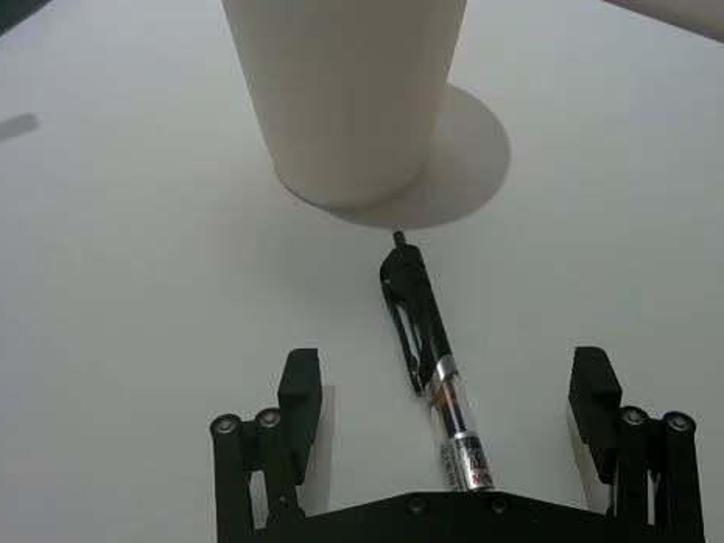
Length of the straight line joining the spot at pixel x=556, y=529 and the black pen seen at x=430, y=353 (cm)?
8.2 centimetres.
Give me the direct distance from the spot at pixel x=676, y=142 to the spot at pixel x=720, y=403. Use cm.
12.2 centimetres.
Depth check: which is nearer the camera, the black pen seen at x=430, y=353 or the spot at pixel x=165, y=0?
The black pen seen at x=430, y=353.
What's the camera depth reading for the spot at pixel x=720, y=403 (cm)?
18.7 centimetres.
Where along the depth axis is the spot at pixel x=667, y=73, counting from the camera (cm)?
28.4 centimetres.
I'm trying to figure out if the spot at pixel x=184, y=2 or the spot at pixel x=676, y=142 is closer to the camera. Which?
The spot at pixel x=676, y=142.
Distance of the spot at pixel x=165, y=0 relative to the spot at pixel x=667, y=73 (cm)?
25.6 centimetres.
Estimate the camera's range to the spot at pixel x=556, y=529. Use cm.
10.9 centimetres.
